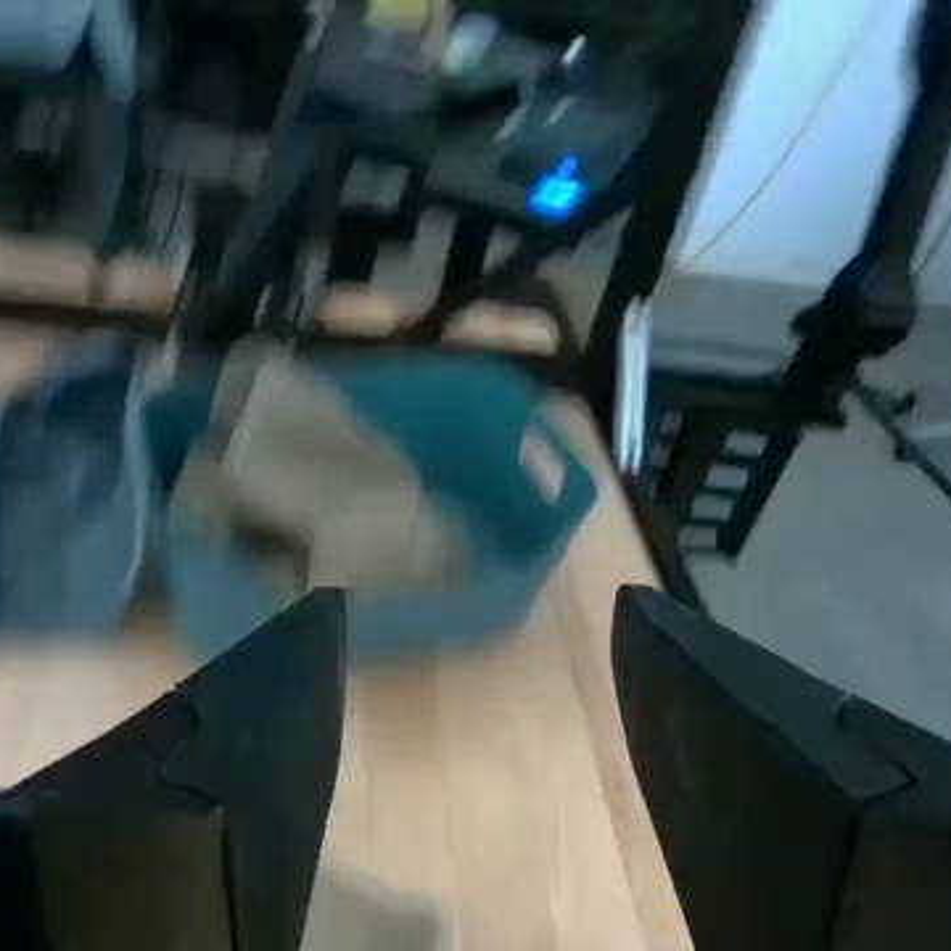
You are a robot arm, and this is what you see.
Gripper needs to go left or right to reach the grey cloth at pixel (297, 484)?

left

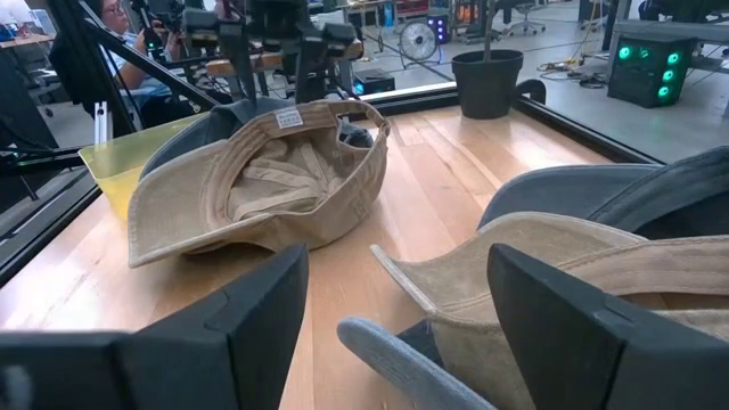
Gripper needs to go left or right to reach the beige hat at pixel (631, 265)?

right

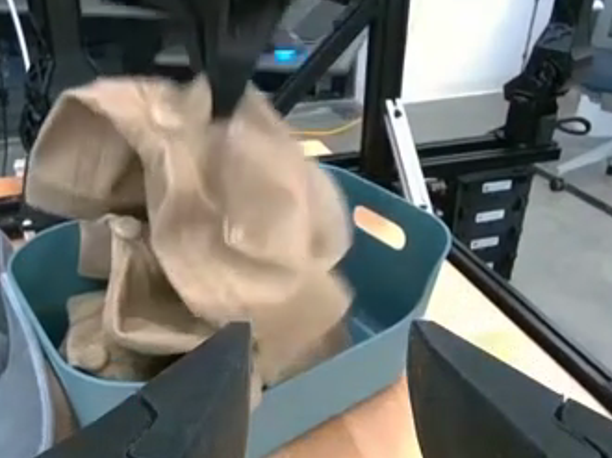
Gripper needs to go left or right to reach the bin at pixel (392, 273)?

right

